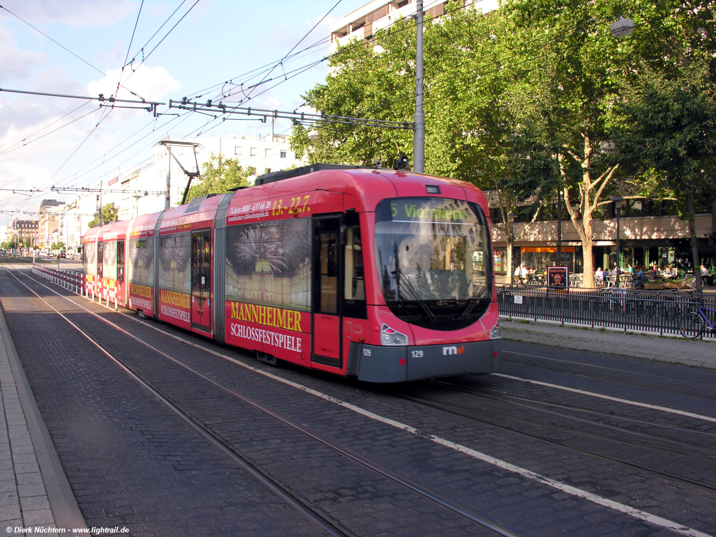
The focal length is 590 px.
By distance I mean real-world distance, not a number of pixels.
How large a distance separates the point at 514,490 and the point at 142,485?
3016 millimetres

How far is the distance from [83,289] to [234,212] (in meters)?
22.0

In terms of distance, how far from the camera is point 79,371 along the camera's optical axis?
988 cm

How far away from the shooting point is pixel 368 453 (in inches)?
223

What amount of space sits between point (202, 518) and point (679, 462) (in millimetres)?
4292

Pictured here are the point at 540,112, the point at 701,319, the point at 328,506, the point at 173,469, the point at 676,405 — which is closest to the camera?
the point at 328,506

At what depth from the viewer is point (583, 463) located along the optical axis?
17.8 ft

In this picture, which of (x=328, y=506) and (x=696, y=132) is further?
(x=696, y=132)

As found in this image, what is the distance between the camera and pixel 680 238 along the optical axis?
4072cm

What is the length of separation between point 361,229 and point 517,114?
24.0 metres

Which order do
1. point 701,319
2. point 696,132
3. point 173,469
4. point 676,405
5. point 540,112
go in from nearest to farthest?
point 173,469, point 676,405, point 701,319, point 696,132, point 540,112

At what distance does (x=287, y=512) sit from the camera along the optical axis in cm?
436

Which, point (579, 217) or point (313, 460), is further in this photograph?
point (579, 217)

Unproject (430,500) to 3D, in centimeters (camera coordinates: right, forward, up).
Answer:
(56, 456, -178)

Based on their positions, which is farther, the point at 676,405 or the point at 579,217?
the point at 579,217

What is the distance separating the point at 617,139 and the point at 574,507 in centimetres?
2301

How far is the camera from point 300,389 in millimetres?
8641

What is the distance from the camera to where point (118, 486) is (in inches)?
189

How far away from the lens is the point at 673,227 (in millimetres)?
40625

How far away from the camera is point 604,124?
2775 centimetres

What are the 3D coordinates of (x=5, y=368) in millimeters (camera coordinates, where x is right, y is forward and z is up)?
(-5488, 9242, -1565)

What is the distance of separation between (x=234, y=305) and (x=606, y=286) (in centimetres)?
2841

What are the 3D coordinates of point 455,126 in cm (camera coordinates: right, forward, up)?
(546, 3316, 793)
